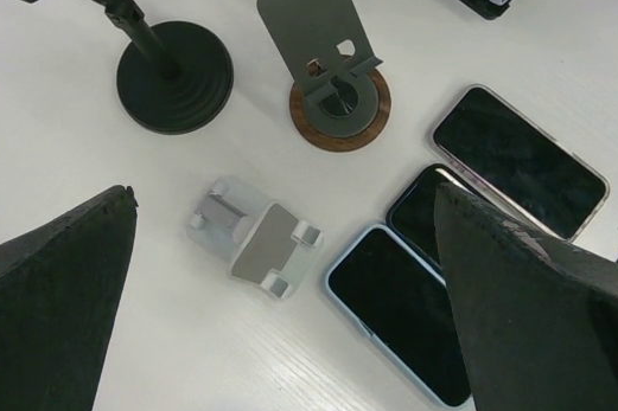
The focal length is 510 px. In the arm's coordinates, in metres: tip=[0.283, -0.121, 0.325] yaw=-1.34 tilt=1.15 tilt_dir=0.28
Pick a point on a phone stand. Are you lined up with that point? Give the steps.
Phone stand: pixel (174, 70)
Going straight down, the gripper lands at: (321, 244)
Offset right in the image ~ -0.130 m
Offset up in the image ~ 0.158 m
Image right, in the arm's axes = (cos(yaw), sin(yaw)) = (cos(-1.34), sin(-1.34)) = (0.229, -0.973)
Image up, in the arm's axes = (-sin(yaw), cos(yaw)) = (0.973, 0.229)
Move = offset right * image right + offset up * image up = -0.130 * (0.229, -0.973) + 0.158 * (0.973, 0.229) = (0.124, 0.163) m
Target = tip + move = (0.283, -0.121) + (0.124, 0.163) = (0.407, 0.042) m
Length of the move = sqrt(0.124**2 + 0.163**2) = 0.205 m
Lined up (within 0.02 m)? 0.205 >= 0.02, so no
